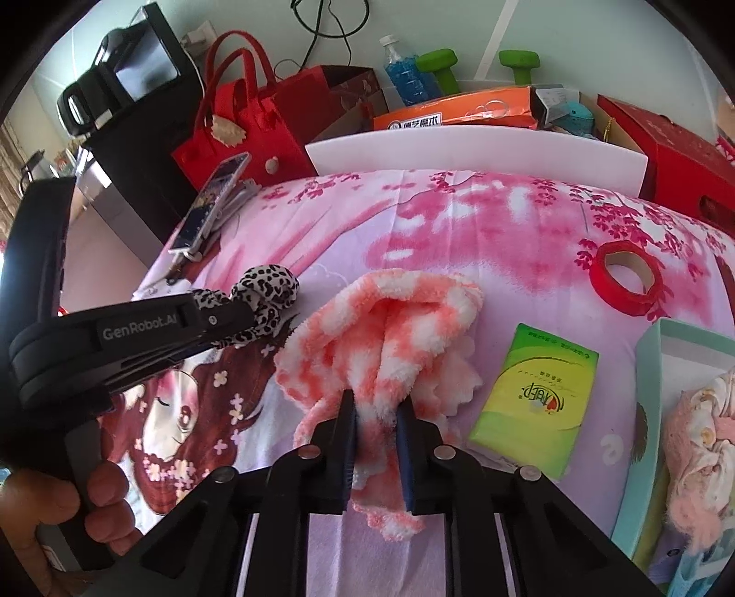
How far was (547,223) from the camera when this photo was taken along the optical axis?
17.4cm

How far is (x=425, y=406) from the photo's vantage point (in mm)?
117

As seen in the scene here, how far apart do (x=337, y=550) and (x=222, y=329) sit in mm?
132

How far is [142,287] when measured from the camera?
0.289 m

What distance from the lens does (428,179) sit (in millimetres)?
241

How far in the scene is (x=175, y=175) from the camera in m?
0.415

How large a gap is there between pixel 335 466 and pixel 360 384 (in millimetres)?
40

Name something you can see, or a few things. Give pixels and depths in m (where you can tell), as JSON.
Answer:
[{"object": "red tape roll", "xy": [627, 276]}, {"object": "fluffy pink-and-white towel", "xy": [391, 322], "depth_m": 0.113}, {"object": "light blue box", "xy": [662, 413]}, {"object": "green tissue pack", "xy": [535, 395], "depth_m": 0.102}, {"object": "white board", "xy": [460, 152], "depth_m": 0.243}]

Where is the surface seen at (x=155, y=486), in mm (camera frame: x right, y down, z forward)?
(-172, 128, 146)

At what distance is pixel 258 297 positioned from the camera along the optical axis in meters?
0.167

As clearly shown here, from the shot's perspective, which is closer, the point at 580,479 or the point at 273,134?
the point at 580,479

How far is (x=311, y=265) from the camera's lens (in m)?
0.215

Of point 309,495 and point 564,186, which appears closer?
point 309,495

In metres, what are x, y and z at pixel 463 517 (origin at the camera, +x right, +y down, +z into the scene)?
(0.021, 0.045, 0.052)

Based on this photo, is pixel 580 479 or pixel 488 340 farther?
pixel 488 340

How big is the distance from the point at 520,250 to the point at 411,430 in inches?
5.70

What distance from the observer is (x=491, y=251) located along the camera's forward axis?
17.4cm

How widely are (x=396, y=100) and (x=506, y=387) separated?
587 millimetres
